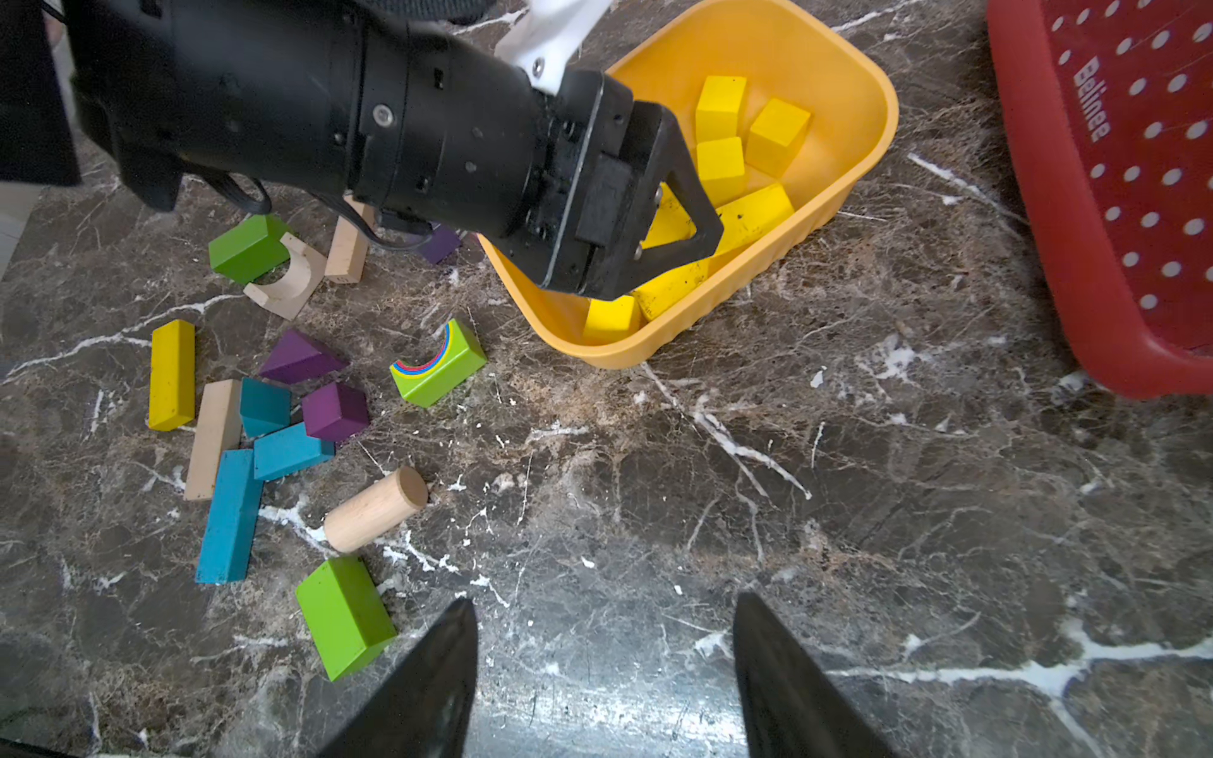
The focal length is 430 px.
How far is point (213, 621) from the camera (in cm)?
31.4
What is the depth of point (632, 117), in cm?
15.3
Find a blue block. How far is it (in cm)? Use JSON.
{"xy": [237, 491], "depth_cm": 32.1}
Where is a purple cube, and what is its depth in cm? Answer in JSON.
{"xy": [335, 406], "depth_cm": 30.6}
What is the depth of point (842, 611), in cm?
23.4
